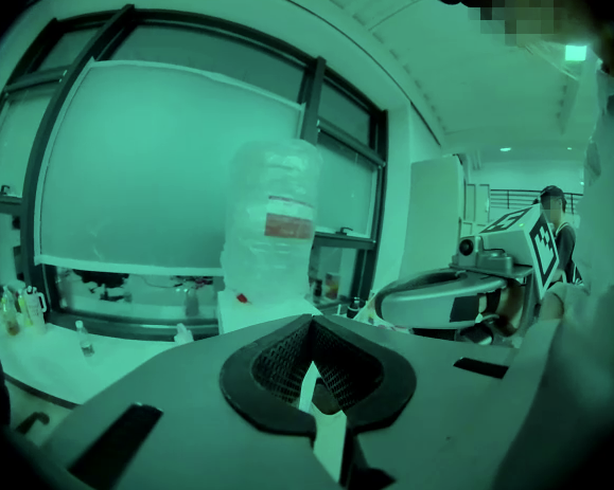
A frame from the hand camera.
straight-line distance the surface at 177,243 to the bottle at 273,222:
0.705 m
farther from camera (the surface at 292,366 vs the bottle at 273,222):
the bottle at 273,222
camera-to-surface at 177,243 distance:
0.725 m
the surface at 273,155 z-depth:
0.352 m
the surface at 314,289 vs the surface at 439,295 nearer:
the surface at 439,295
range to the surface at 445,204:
0.974 m
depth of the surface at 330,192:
1.192 m
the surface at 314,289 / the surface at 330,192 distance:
0.941 m
